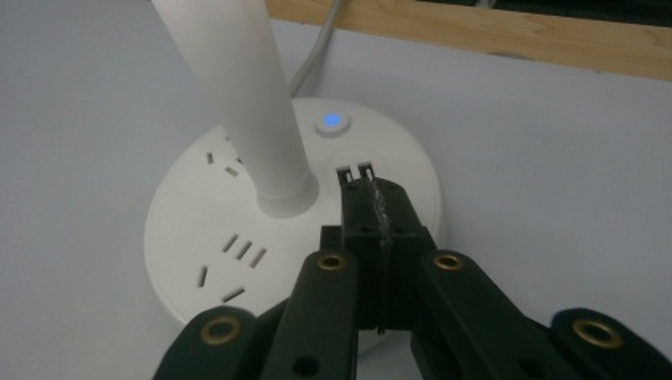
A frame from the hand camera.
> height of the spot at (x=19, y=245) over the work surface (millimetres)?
0 mm
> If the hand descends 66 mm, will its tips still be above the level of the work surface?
No
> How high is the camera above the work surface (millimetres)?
135 mm
